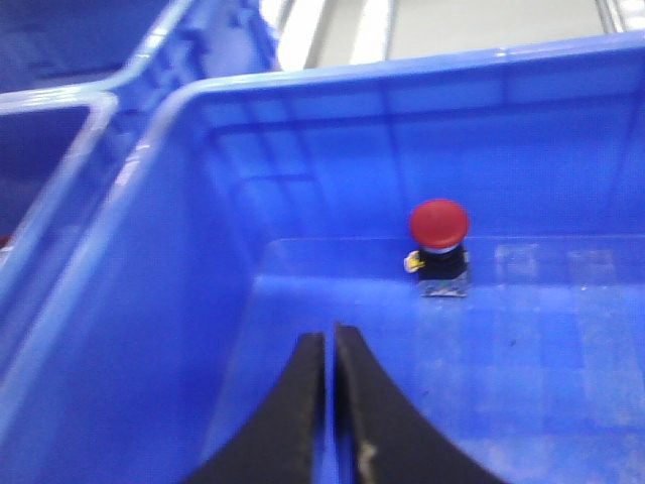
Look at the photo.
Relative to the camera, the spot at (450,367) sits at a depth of 325 mm.
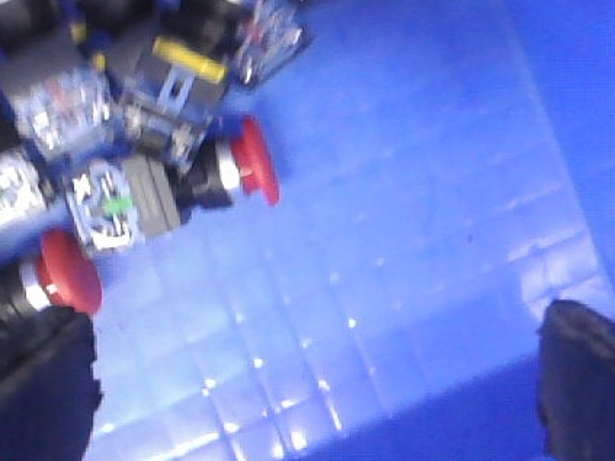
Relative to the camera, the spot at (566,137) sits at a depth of 293 mm.
